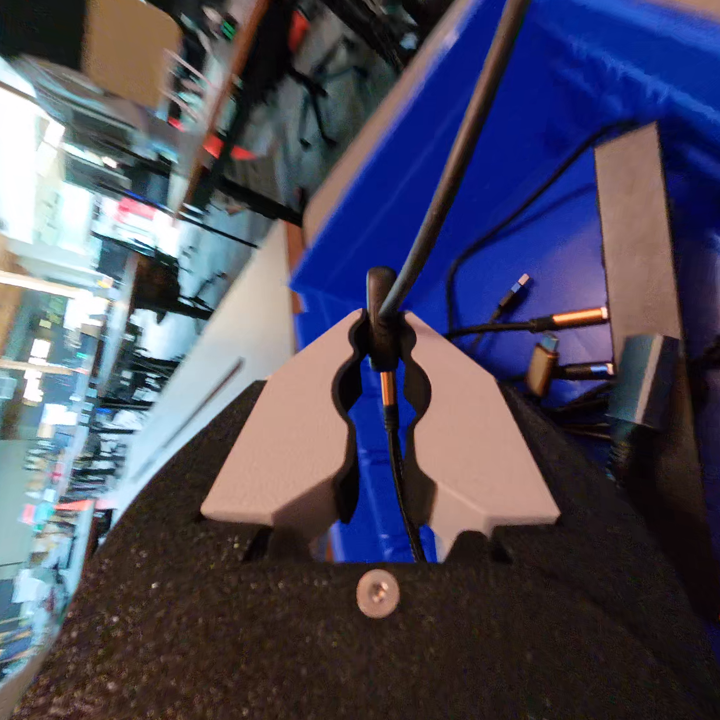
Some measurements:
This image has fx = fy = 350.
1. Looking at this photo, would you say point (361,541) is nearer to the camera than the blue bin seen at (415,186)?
Yep
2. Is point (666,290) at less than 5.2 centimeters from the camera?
Nope
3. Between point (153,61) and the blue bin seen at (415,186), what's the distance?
~1616 millimeters
